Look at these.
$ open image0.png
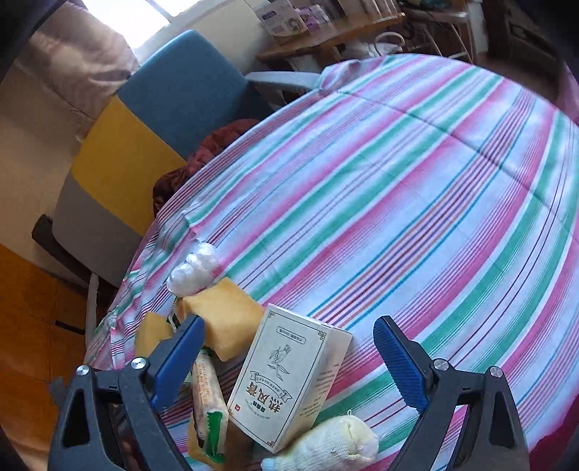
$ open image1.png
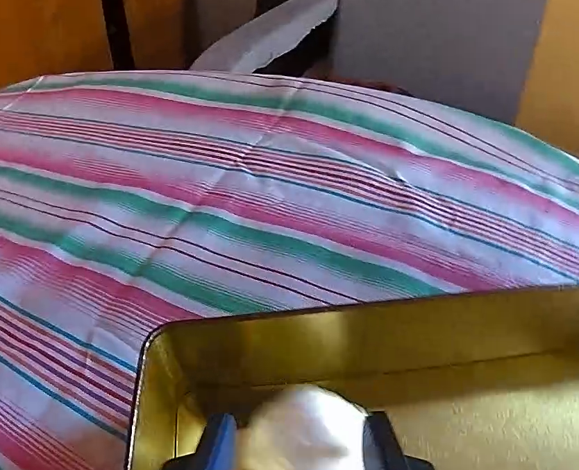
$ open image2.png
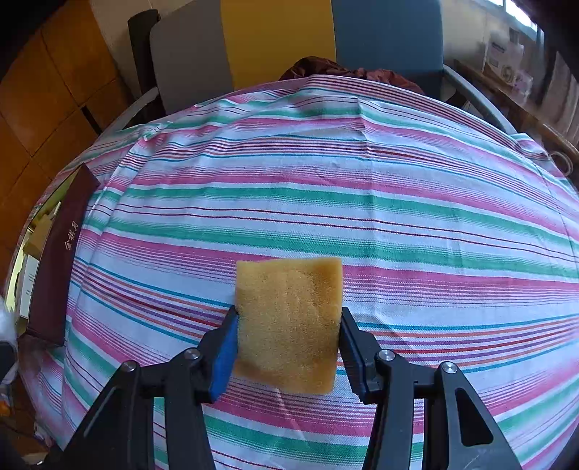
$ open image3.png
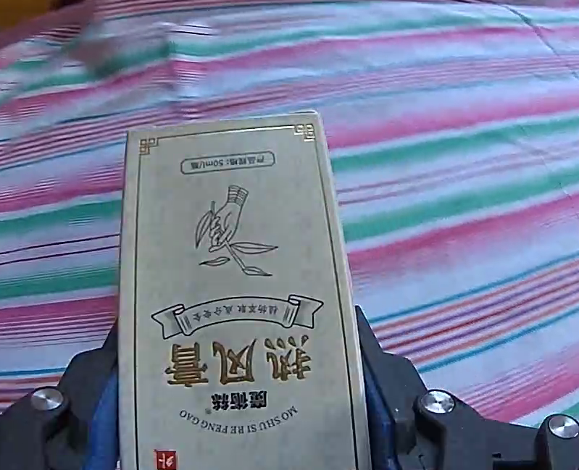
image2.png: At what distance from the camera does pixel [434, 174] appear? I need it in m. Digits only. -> 0.17
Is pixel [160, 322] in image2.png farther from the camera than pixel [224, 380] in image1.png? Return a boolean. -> False
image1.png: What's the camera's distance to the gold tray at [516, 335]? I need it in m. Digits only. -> 0.17
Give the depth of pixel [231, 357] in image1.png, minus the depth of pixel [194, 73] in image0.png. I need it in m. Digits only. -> -0.39
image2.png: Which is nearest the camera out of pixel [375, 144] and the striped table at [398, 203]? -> striped table at [398, 203]
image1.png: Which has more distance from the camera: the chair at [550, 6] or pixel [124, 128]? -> chair at [550, 6]
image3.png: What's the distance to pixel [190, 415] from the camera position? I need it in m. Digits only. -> 0.09
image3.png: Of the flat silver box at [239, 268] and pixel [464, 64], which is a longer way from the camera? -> pixel [464, 64]
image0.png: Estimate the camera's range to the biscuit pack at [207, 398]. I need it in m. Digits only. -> 0.12
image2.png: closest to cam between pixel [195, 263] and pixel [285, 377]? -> pixel [285, 377]
